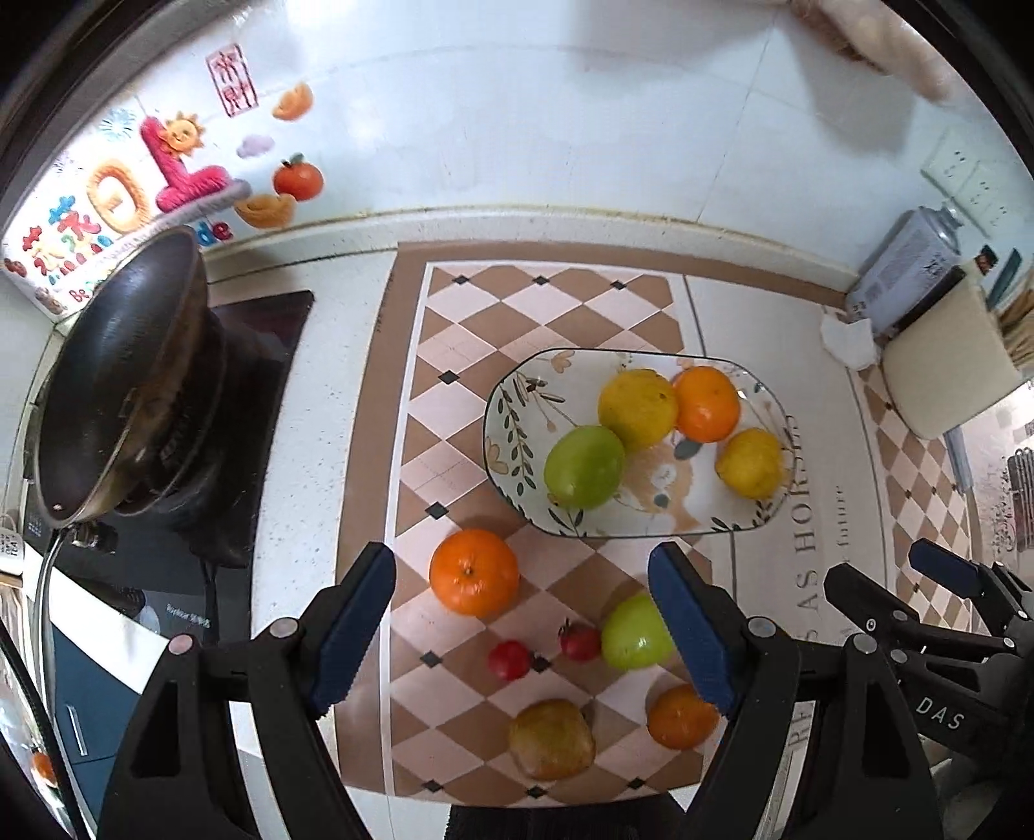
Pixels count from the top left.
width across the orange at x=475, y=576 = 0.061 meters
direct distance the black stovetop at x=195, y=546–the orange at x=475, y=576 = 0.291 meters
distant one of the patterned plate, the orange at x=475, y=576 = the patterned plate
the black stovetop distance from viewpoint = 0.281 meters
